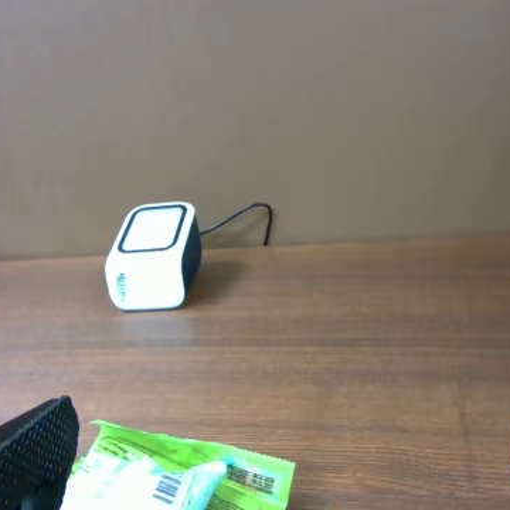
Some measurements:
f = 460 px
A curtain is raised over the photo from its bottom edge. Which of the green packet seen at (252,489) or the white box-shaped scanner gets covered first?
The green packet
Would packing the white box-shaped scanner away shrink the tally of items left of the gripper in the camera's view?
Yes
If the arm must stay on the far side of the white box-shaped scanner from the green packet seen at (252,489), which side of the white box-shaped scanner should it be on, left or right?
Left
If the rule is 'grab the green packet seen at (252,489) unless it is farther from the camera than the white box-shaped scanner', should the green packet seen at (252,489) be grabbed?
Yes
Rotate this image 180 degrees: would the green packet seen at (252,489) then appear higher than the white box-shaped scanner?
Yes
